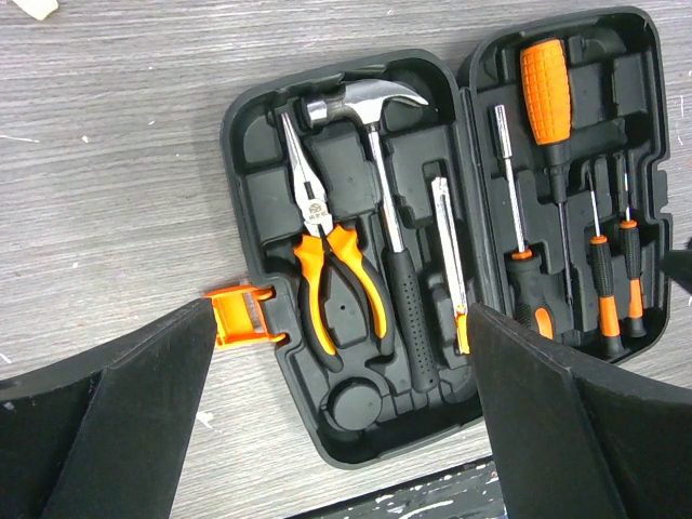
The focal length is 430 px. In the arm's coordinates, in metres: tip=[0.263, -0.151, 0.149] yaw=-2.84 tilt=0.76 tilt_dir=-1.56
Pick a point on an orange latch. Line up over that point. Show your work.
Orange latch: pixel (236, 329)
Where the gripper would land: (291, 258)
Offset right in the picture ≈ -0.034 m
Offset up in the picture ≈ -0.049 m
Picture right, in the arm's axes = (cos(yaw), sin(yaw)) = (cos(-2.84), sin(-2.84)) = (-0.955, -0.297)
Picture up, in the arm's axes = (-sin(yaw), cos(yaw)) = (0.297, -0.955)
Move = offset right × picture right + offset up × picture up = -0.034 × (-0.955, -0.297) + (-0.049) × (0.297, -0.955) = (0.018, 0.057) m
Goal = tip + move = (0.263, -0.151) + (0.018, 0.057) = (0.281, -0.094) m
Length of the move = √(0.018² + 0.057²) = 0.060 m
Lined up already (within 0.02 m)? 0.060 ≥ 0.02, so no
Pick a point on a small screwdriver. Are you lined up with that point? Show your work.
Small screwdriver: pixel (601, 264)
Where the gripper would land: (291, 258)
Offset right in the picture ≈ 0.226 m
Offset up in the picture ≈ -0.010 m
Picture right, in the arm's axes = (cos(yaw), sin(yaw)) = (cos(-2.84), sin(-2.84)) = (-0.955, -0.297)
Picture up, in the arm's axes = (-sin(yaw), cos(yaw)) = (0.297, -0.955)
Move = offset right × picture right + offset up × picture up = 0.226 × (-0.955, -0.297) + (-0.010) × (0.297, -0.955) = (-0.219, -0.058) m
Goal = tip + move = (0.263, -0.151) + (-0.219, -0.058) = (0.044, -0.209) m
Length of the move = √((-0.219)² + (-0.058)²) = 0.227 m
Lined up (within 0.02 m)? 0.227 ≥ 0.02, so no
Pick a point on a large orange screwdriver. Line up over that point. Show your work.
Large orange screwdriver: pixel (544, 67)
Where the gripper would land: (291, 258)
Offset right in the picture ≈ 0.154 m
Offset up in the picture ≈ 0.120 m
Picture right, in the arm's axes = (cos(yaw), sin(yaw)) = (cos(-2.84), sin(-2.84)) = (-0.955, -0.297)
Picture up, in the arm's axes = (-sin(yaw), cos(yaw)) = (0.297, -0.955)
Move = offset right × picture right + offset up × picture up = 0.154 × (-0.955, -0.297) + 0.120 × (0.297, -0.955) = (-0.111, -0.160) m
Goal = tip + move = (0.263, -0.151) + (-0.111, -0.160) = (0.152, -0.311) m
Length of the move = √((-0.111)² + (-0.160)²) = 0.195 m
Lined up already (within 0.02 m)? 0.195 ≥ 0.02, so no
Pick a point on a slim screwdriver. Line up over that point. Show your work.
Slim screwdriver: pixel (630, 245)
Where the gripper would land: (291, 258)
Offset right in the picture ≈ 0.250 m
Offset up in the picture ≈ 0.004 m
Picture right, in the arm's axes = (cos(yaw), sin(yaw)) = (cos(-2.84), sin(-2.84)) = (-0.955, -0.297)
Picture up, in the arm's axes = (-sin(yaw), cos(yaw)) = (0.297, -0.955)
Move = offset right × picture right + offset up × picture up = 0.250 × (-0.955, -0.297) + 0.004 × (0.297, -0.955) = (-0.238, -0.078) m
Goal = tip + move = (0.263, -0.151) + (-0.238, -0.078) = (0.025, -0.229) m
Length of the move = √((-0.238)² + (-0.078)²) = 0.250 m
Lined up already (within 0.02 m)? 0.250 ≥ 0.02, so no
